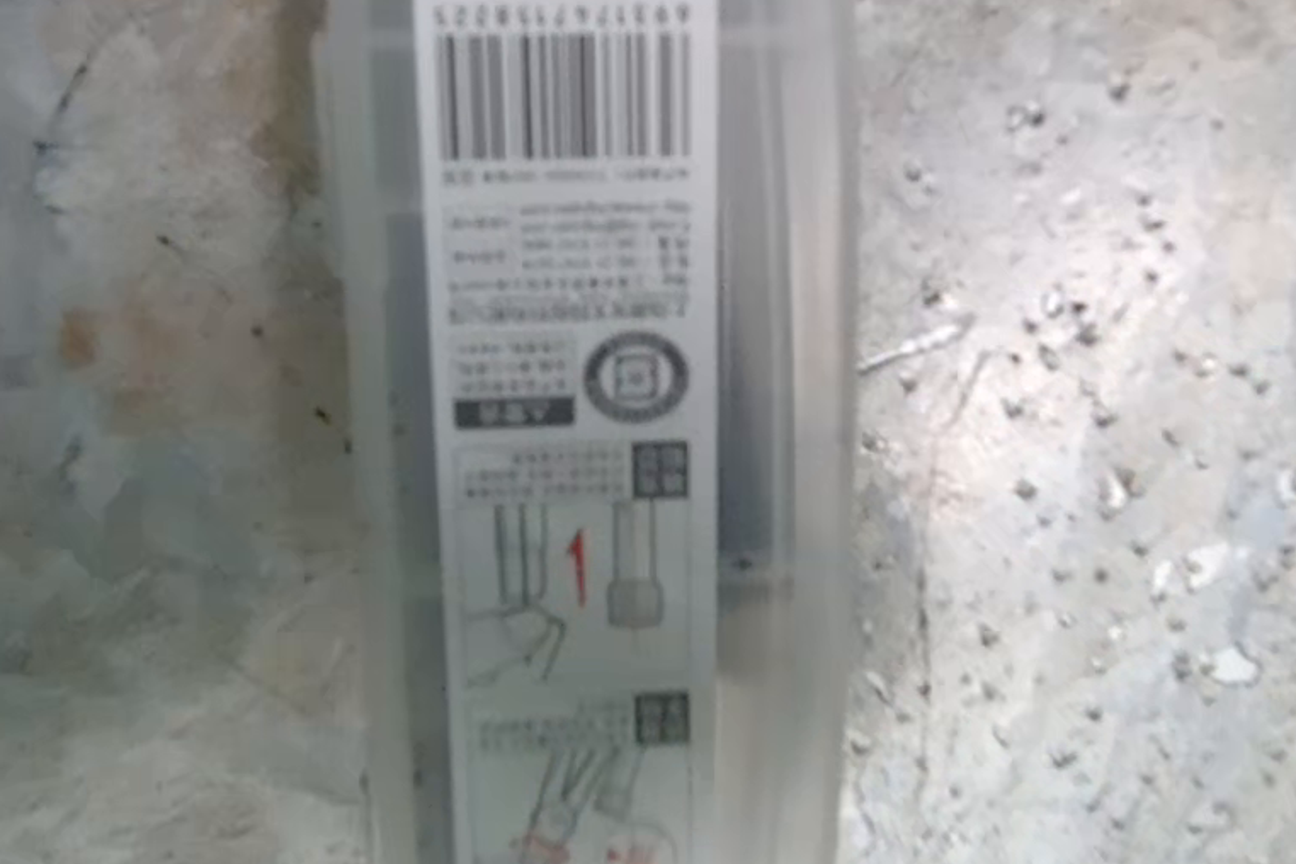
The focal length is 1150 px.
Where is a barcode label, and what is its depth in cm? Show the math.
Pixel: (543, 97)
Edges: (439, 98), (691, 95)
Apparent span = sqrt((691 - 439)^2 + (98 - 95)^2) = 252 px
Actual span: about 2.0 cm
Distance = focal length * actual span / apparent span = 1150 * 2.0 / 252 = 9.1 cm
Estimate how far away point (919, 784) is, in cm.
12.8
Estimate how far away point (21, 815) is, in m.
0.119
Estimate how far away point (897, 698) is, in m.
0.125
